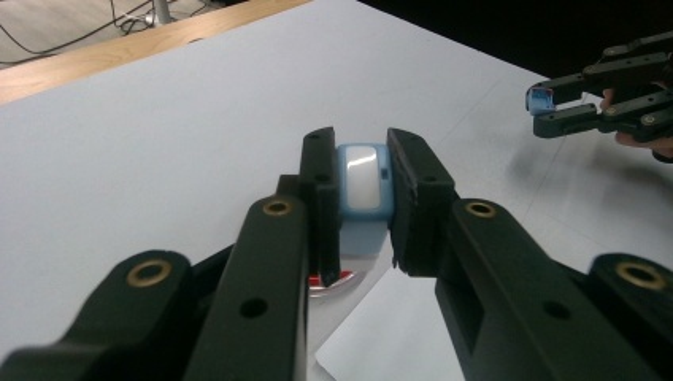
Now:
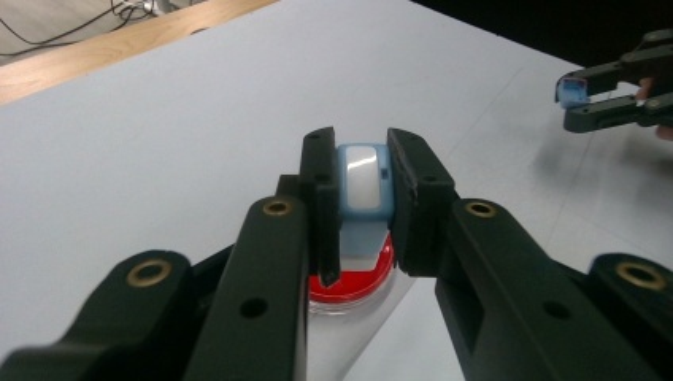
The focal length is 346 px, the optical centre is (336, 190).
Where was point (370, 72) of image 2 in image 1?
[356, 81]
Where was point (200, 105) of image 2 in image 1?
[194, 107]
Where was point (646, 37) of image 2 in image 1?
[606, 51]
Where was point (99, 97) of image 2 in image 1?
[98, 98]
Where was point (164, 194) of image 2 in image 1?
[156, 187]
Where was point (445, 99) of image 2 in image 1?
[426, 107]
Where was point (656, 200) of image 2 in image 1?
[619, 203]
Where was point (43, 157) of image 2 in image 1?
[43, 151]
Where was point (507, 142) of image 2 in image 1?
[482, 147]
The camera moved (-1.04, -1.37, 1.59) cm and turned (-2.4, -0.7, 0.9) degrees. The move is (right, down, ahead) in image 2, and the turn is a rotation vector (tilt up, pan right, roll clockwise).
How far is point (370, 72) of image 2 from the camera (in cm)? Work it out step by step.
In image 1: (356, 81)
Lens distortion: small
Corrected for the turn = (356, 81) rotated by (2.4, 0.7, -0.9) degrees = (359, 64)
Shift in x = 359 - 370 = -11 px
Pixels from centre = 359 - 336 = 23 px
Depth = (focal length * move right - pixels from centre * move ahead) / shift = (346 * (-1.04) - 23 * 1.59) / (-11) = (-359.84 - 36.57) / (-11) = -396.41 / (-11) = 36.0 cm
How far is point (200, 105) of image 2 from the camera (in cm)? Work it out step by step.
In image 1: (194, 107)
Lens distortion: small
Corrected for the turn = (194, 107) rotated by (2.4, 0.7, -0.9) degrees = (196, 94)
Shift in y = 94 - 105 = -11 px
Pixels from centre = 94 - 190 = -96 px
Depth = (focal length * move down - pixels from centre * move ahead) / shift = (346 * (-1.37) - (-96) * 1.59) / (-11) = (-474.02 - (-152.64)) / (-11) = -321.38 / (-11) = 29.2 cm
